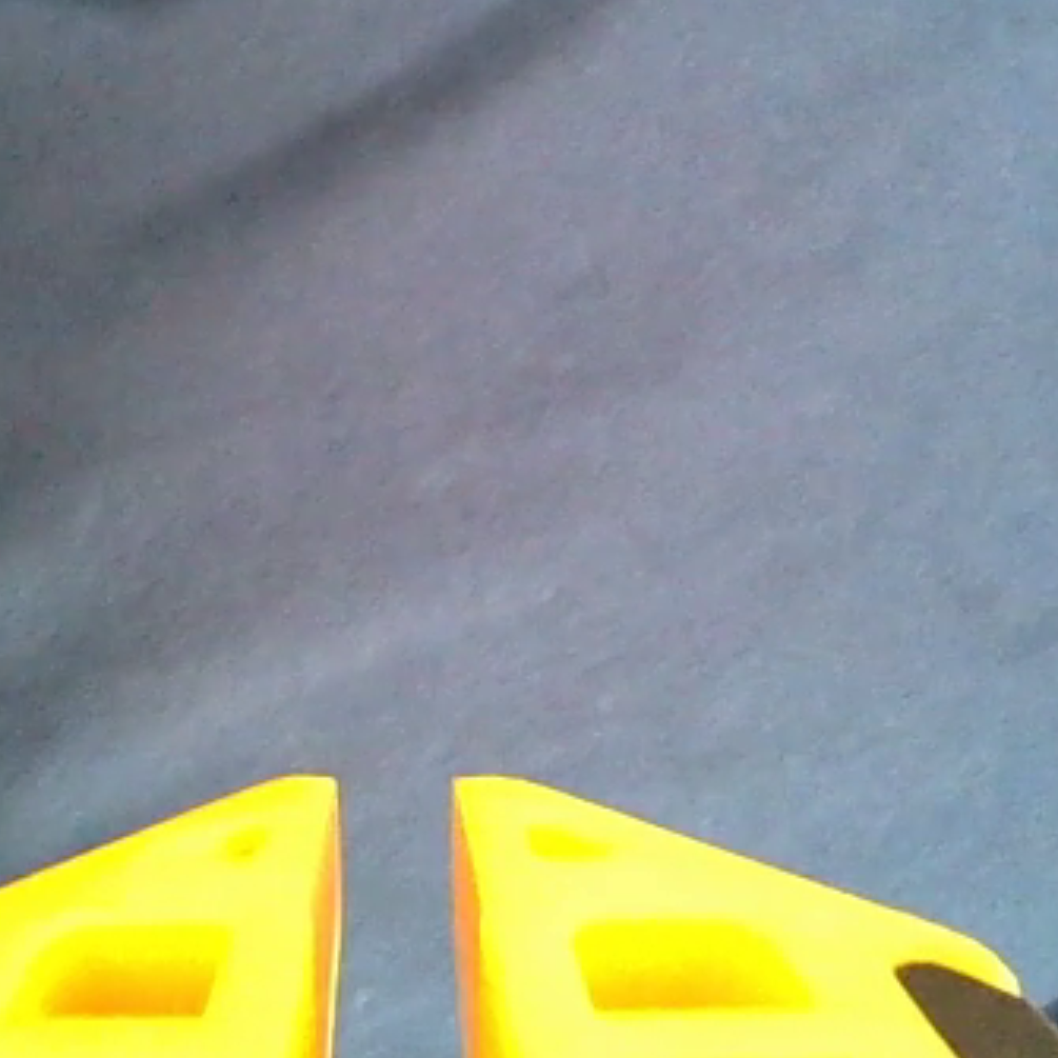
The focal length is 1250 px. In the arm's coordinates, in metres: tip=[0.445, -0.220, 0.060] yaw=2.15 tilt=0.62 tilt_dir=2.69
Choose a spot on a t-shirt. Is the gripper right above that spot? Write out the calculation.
T-shirt: pixel (633, 225)
Going straight down, the gripper lands at: (205, 681)
Error right in the picture ≈ 0.052 m
Error up in the picture ≈ 0.043 m
Picture right, in the arm's axes = (cos(yaw), sin(yaw)) = (cos(2.15), sin(2.15)) = (-0.547, 0.837)
Picture up, in the arm's axes = (-sin(yaw), cos(yaw)) = (-0.837, -0.547)
Move = error right * picture right + error up * picture up = 0.052 * (-0.547, 0.837) + 0.043 * (-0.837, -0.547) = (-0.064, 0.020) m
New position = tip + move = (0.445, -0.220) + (-0.064, 0.020) = (0.381, -0.200) m
Length of the move = sqrt((-0.064)^2 + 0.020^2) = 0.067 m
Lined up (within 0.02 m)? 0.067 >= 0.02, so no
